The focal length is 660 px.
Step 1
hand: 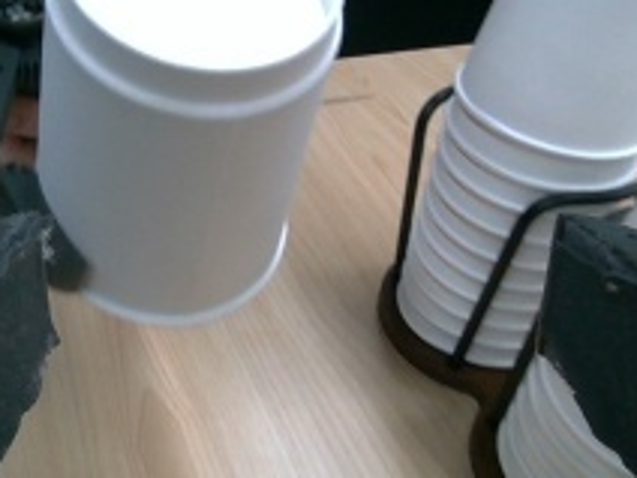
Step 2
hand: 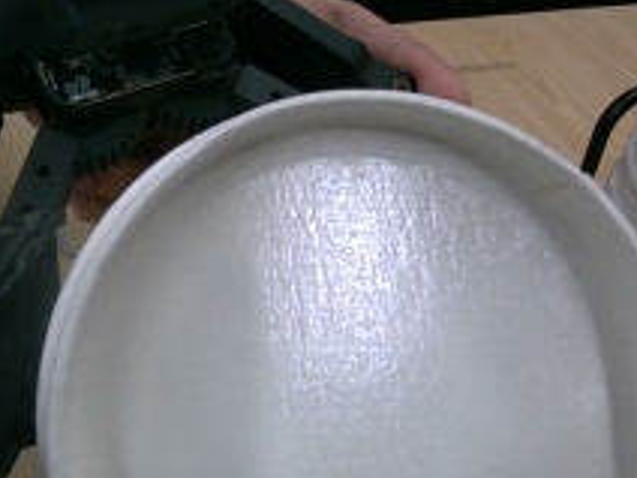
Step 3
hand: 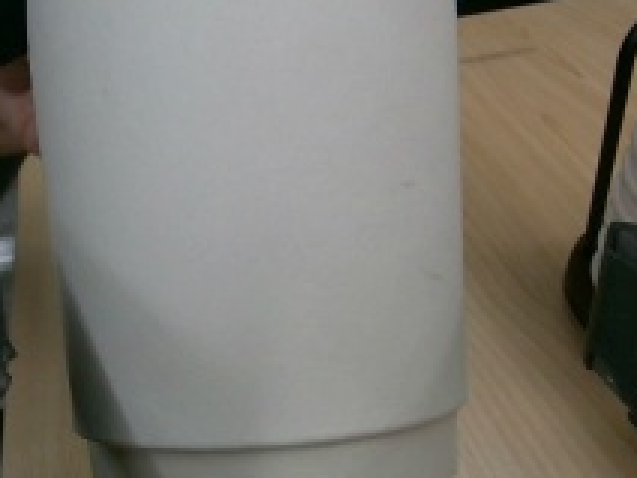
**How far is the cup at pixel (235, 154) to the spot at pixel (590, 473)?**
23.0cm

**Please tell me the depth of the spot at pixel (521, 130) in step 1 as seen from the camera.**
27.7cm

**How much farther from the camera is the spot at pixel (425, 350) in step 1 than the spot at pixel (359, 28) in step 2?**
16.9cm

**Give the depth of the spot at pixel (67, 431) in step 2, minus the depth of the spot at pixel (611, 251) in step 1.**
-2.1cm

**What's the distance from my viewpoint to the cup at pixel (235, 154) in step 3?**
9.1cm

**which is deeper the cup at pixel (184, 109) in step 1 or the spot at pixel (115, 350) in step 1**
the spot at pixel (115, 350) in step 1

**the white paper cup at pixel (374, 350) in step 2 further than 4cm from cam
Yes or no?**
yes

